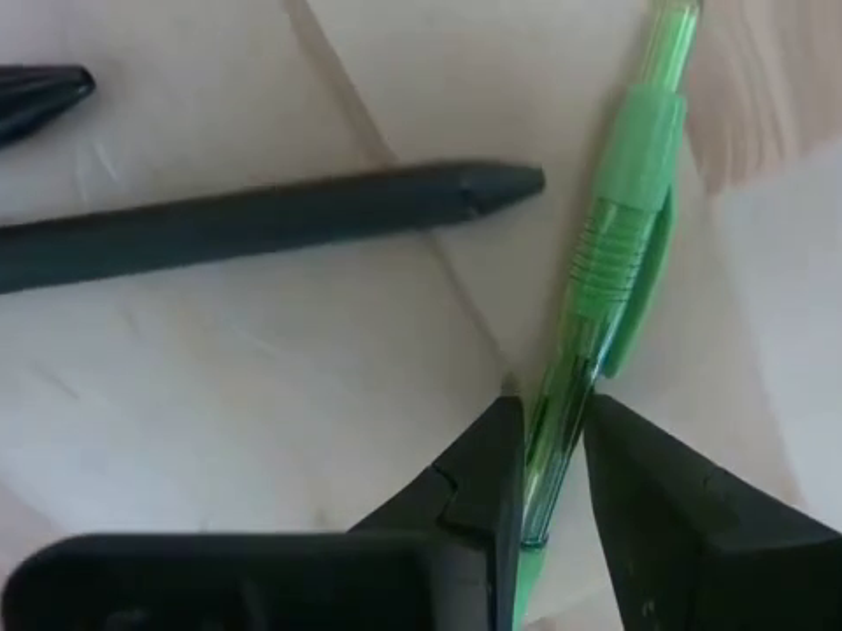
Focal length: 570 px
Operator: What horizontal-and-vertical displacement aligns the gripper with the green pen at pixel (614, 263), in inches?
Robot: Just 0.3 inches to the right and 1.2 inches up.
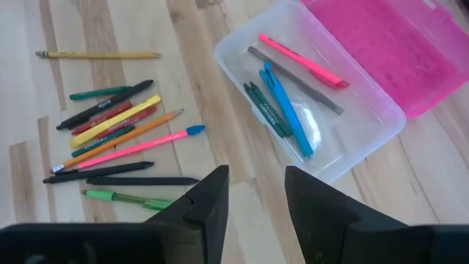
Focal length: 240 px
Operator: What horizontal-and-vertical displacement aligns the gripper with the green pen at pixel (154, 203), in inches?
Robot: Just 4.3 inches to the left and 5.0 inches down.
